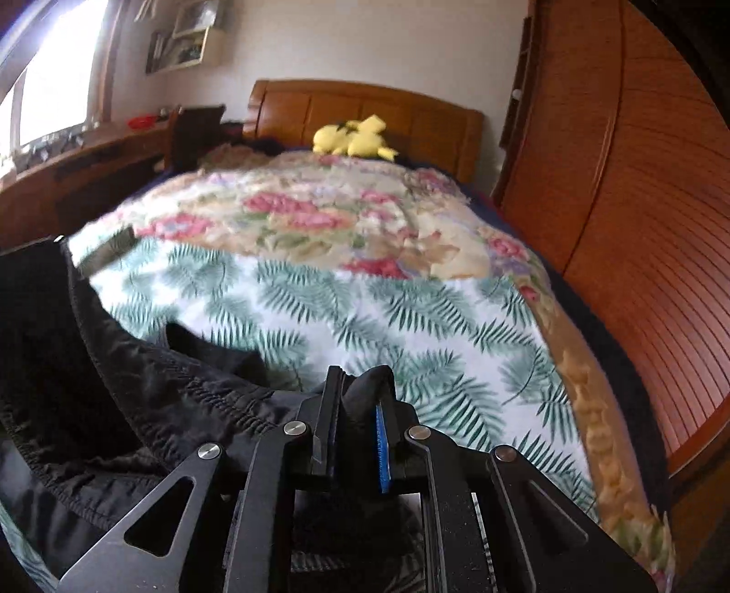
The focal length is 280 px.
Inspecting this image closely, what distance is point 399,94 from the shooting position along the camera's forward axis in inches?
50.50

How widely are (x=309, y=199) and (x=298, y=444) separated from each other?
908 mm

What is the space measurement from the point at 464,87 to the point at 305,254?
5.170 feet

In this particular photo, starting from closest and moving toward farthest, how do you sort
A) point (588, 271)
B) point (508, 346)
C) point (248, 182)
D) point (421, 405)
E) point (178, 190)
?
point (421, 405), point (508, 346), point (588, 271), point (178, 190), point (248, 182)

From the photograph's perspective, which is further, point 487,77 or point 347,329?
point 487,77

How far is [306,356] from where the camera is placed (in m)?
0.34

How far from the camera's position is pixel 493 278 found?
1.627 ft

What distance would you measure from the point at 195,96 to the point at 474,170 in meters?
1.98

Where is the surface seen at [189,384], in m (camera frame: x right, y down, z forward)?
(-0.100, 0.049, 0.142)

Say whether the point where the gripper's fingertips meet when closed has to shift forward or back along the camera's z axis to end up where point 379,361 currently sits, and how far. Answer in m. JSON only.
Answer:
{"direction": "forward", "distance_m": 0.222}

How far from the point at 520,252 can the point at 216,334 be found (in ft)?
2.15

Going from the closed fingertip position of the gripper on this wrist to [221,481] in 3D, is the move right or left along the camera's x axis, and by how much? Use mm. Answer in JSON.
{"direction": "left", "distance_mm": 35}

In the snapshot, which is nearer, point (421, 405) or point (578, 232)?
point (421, 405)

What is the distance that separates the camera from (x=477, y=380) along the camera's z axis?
32.4 centimetres

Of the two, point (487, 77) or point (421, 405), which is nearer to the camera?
point (421, 405)

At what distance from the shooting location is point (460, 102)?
1.30 metres

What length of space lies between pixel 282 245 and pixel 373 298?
24.7 cm

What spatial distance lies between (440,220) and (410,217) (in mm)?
90

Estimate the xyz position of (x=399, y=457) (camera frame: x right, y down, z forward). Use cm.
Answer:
(1.2, 4.2, 6.8)

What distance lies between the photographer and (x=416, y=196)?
3.477 ft

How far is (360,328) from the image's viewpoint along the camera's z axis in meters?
0.40

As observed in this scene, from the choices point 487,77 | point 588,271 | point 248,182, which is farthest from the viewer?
point 487,77

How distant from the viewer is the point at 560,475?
0.654 ft

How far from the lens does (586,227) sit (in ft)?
1.94

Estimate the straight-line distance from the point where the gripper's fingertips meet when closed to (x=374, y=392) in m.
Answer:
0.03

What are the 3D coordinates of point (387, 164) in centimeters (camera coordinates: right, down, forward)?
(15.1, -67.8, 125.9)

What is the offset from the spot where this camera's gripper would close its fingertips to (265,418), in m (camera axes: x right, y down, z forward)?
(-0.056, 0.033, 0.024)
